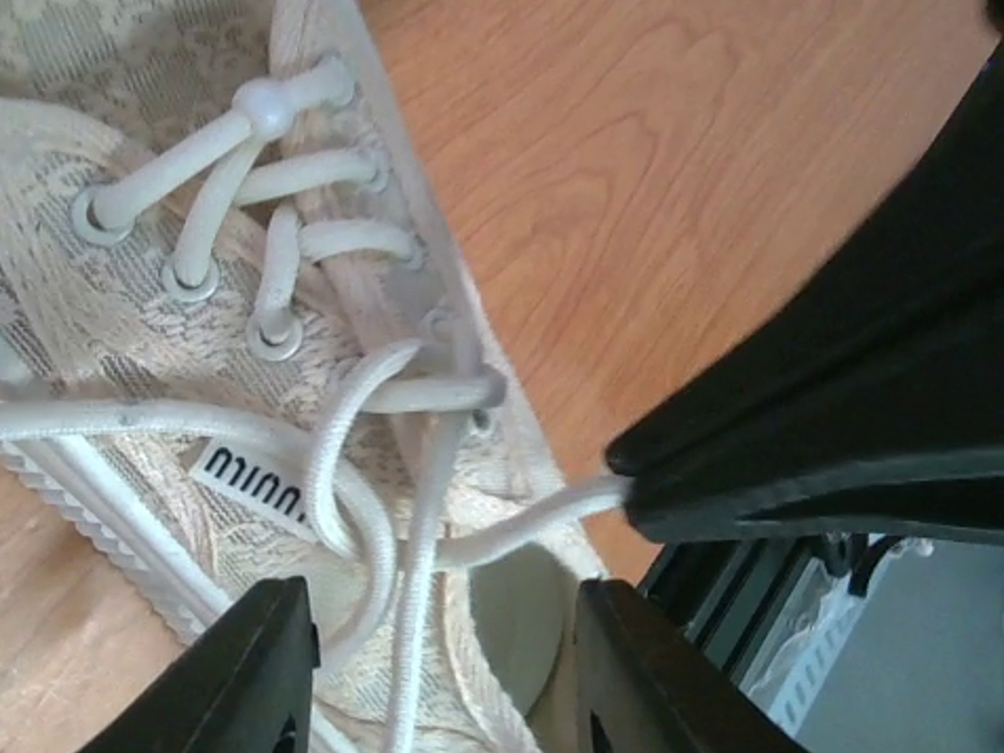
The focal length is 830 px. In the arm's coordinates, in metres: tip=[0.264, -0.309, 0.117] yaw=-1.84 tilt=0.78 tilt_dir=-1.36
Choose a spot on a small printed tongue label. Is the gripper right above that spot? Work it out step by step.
Small printed tongue label: pixel (262, 484)
Going straight down, the gripper lands at: (233, 516)
Offset right in the image ≈ 0.003 m
Offset up in the image ≈ 0.006 m
Image right, in the arm's axes = (cos(yaw), sin(yaw)) = (cos(-1.84), sin(-1.84)) = (-0.266, -0.964)
Image up, in the arm's axes = (-sin(yaw), cos(yaw)) = (0.964, -0.266)
Move = offset right · image right + offset up · image up = 0.003 · (-0.266, -0.964) + 0.006 · (0.964, -0.266) = (0.005, -0.004) m
New position = tip + move = (0.264, -0.309) + (0.005, -0.004) = (0.269, -0.313) m
Distance to move = √(0.005² + (-0.004)²) = 0.006 m
Lined up (within 0.02 m)? 0.006 < 0.02, so yes
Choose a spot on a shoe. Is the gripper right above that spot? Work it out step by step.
Shoe: pixel (98, 167)
Going straight down, the gripper lands at: (233, 516)
Offset right in the image ≈ -0.018 m
Offset up in the image ≈ 0.056 m
Image right, in the arm's axes = (cos(yaw), sin(yaw)) = (cos(-1.84), sin(-1.84)) = (-0.266, -0.964)
Image up, in the arm's axes = (-sin(yaw), cos(yaw)) = (0.964, -0.266)
Move = offset right · image right + offset up · image up = -0.018 · (-0.266, -0.964) + 0.056 · (0.964, -0.266) = (0.059, 0.002) m
New position = tip + move = (0.264, -0.309) + (0.059, 0.002) = (0.323, -0.307) m
Distance to move = √(0.059² + 0.002²) = 0.059 m
Lined up (within 0.02 m)? 0.059 ≥ 0.02, so no
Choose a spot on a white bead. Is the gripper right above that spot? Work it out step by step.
White bead: pixel (266, 100)
Going straight down, the gripper lands at: (233, 516)
Offset right in the image ≈ 0.004 m
Offset up in the image ≈ 0.067 m
Image right, in the arm's axes = (cos(yaw), sin(yaw)) = (cos(-1.84), sin(-1.84)) = (-0.266, -0.964)
Image up, in the arm's axes = (-sin(yaw), cos(yaw)) = (0.964, -0.266)
Move = offset right · image right + offset up · image up = 0.004 · (-0.266, -0.964) + 0.067 · (0.964, -0.266) = (0.064, -0.022) m
New position = tip + move = (0.264, -0.309) + (0.064, -0.022) = (0.328, -0.331) m
Distance to move = √(0.064² + (-0.022)²) = 0.068 m
Lined up (within 0.02 m)? 0.068 ≥ 0.02, so no
